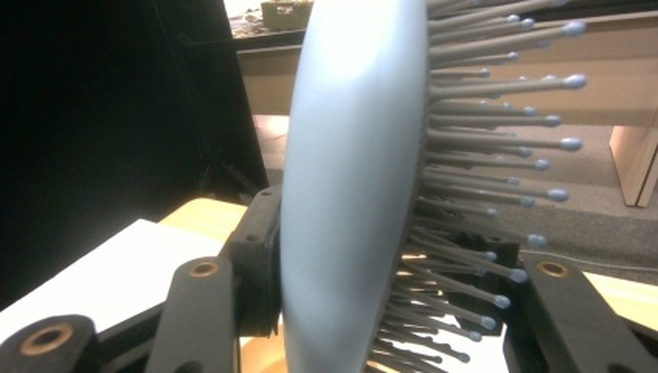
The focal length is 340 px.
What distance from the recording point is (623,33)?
1.06 meters

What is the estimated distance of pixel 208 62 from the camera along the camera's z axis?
1.22 m

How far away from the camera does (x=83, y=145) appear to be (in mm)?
1073

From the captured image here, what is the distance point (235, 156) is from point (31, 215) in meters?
0.68

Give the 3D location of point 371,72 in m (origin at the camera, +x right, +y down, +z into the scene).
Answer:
(0.006, -0.017, 0.050)

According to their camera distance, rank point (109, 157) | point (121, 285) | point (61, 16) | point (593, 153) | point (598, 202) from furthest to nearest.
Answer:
point (593, 153) > point (598, 202) > point (109, 157) > point (61, 16) > point (121, 285)

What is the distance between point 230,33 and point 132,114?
1.482ft

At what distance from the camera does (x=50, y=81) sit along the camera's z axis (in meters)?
0.98

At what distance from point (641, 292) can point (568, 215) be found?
1.22 meters

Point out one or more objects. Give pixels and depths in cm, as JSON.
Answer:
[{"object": "brush", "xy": [349, 177], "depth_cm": 5.3}]

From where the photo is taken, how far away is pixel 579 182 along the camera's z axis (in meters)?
1.47

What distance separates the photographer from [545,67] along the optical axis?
1.23 m

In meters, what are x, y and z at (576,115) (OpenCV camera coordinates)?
(0.929, -0.264, 1.253)

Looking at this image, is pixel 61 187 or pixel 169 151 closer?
pixel 61 187

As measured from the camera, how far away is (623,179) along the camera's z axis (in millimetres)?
1378

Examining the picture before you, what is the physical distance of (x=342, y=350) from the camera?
0.06 m

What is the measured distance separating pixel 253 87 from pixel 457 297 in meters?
1.90

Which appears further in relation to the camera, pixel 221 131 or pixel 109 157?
pixel 221 131
